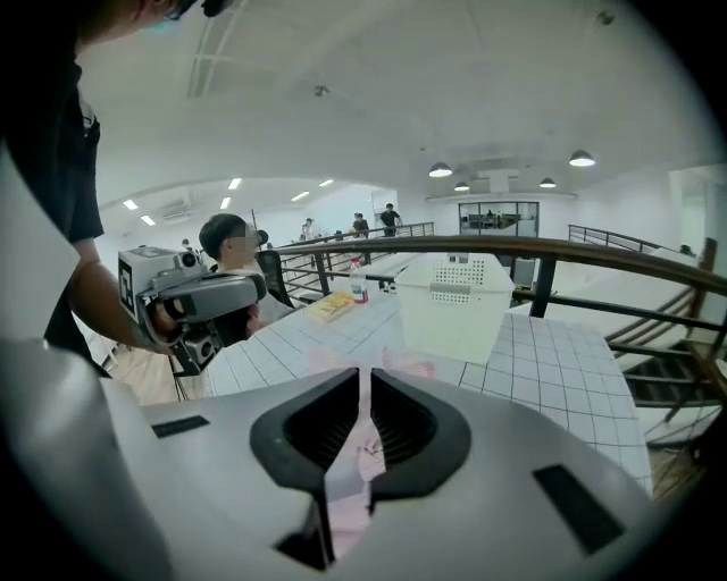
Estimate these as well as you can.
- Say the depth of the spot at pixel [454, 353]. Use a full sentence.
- Relative to the camera, the spot at pixel [454, 353] sits at a depth of 38 cm.
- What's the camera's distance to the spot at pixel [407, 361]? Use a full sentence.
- In this image, the depth of the spot at pixel [407, 361] is roughly 42 cm.
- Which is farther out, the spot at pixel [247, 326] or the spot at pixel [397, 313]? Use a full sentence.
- Between the spot at pixel [247, 326] and the spot at pixel [397, 313], the object deeper in the scene is the spot at pixel [397, 313].
